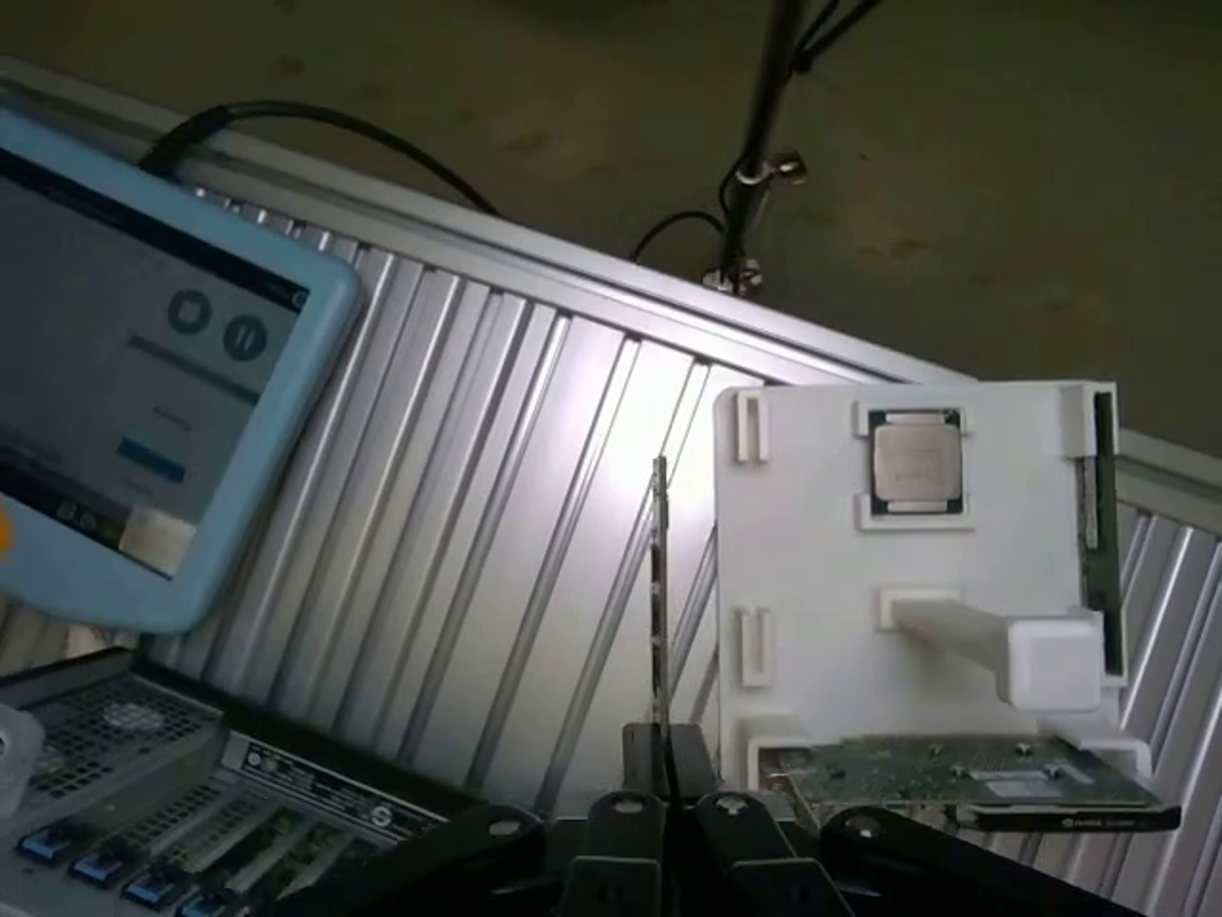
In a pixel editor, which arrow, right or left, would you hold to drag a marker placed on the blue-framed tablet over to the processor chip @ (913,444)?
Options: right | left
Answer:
right
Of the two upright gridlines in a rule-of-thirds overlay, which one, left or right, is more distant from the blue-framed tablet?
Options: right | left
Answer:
right
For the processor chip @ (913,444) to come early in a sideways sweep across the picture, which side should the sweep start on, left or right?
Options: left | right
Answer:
right
